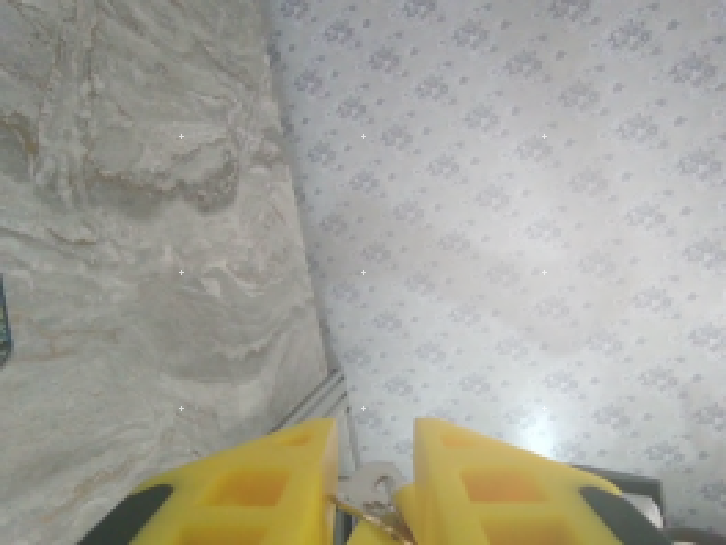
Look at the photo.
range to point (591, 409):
672 millimeters.
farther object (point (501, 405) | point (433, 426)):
Point (501, 405).
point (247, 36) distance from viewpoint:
622 millimeters.
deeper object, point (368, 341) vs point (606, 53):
Point (368, 341).
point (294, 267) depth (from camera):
675 millimeters.
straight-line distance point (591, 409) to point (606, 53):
505 millimeters.
